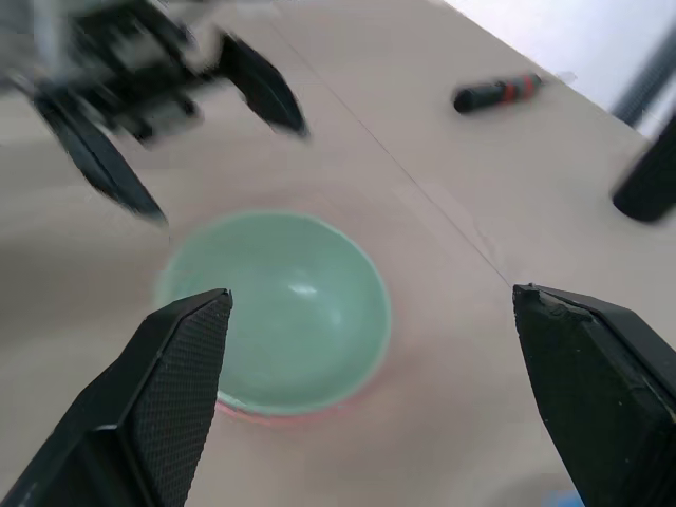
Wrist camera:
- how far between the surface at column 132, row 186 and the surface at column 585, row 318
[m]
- It's about 0.18m.
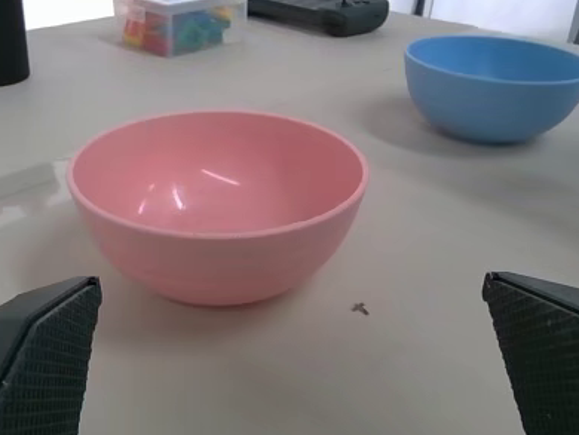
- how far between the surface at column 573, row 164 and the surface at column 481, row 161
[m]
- It's about 0.06m.
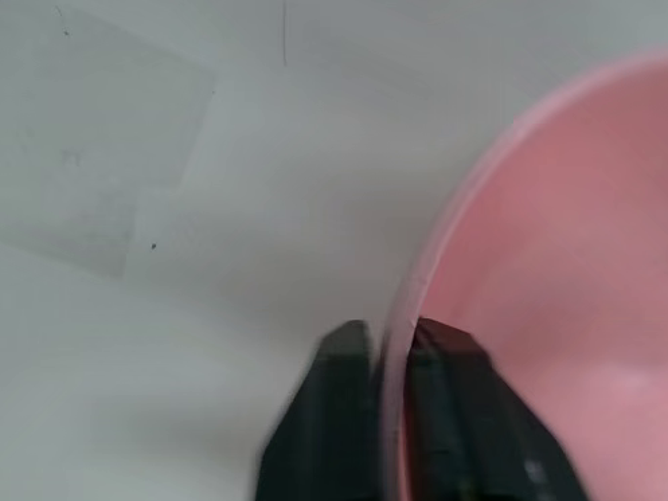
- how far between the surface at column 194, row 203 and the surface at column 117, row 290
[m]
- It's about 0.03m.
